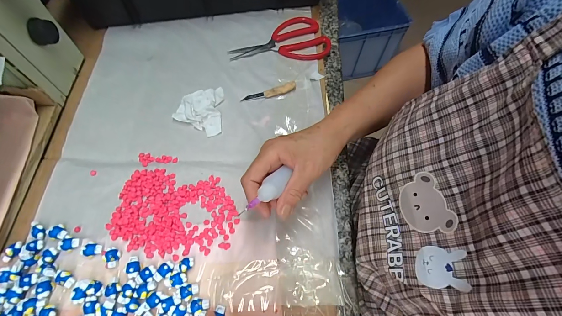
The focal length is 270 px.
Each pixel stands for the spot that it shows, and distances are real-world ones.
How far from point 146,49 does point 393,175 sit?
43.4 centimetres

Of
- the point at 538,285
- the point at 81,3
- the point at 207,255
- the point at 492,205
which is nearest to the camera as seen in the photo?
the point at 538,285

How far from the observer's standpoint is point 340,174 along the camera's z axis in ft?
1.181

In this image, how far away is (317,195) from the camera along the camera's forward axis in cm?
33.8

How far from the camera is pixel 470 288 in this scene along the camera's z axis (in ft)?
0.628

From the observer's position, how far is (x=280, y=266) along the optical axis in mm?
296

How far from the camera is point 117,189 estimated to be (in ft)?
1.104

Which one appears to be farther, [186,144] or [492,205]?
[186,144]

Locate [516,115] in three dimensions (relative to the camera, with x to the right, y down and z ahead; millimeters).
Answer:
(167, -30, 192)

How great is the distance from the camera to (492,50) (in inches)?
8.89

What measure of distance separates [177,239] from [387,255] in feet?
0.727

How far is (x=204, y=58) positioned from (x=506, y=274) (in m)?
0.456

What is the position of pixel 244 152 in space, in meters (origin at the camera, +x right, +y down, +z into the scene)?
(-0.049, -0.008, 0.366)

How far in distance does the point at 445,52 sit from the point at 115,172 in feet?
1.408

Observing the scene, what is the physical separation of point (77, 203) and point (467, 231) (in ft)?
1.329

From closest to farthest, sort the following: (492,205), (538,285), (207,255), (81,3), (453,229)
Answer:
(538,285) → (492,205) → (453,229) → (207,255) → (81,3)

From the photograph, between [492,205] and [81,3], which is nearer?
[492,205]

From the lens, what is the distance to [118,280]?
28.7 centimetres

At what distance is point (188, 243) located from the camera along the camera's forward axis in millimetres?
306

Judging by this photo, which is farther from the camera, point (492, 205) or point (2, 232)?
point (2, 232)

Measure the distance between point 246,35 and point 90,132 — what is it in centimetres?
28.9

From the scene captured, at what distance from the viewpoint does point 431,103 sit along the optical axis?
0.811 ft

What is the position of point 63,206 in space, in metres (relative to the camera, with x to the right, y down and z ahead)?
(-0.260, 0.058, 0.324)
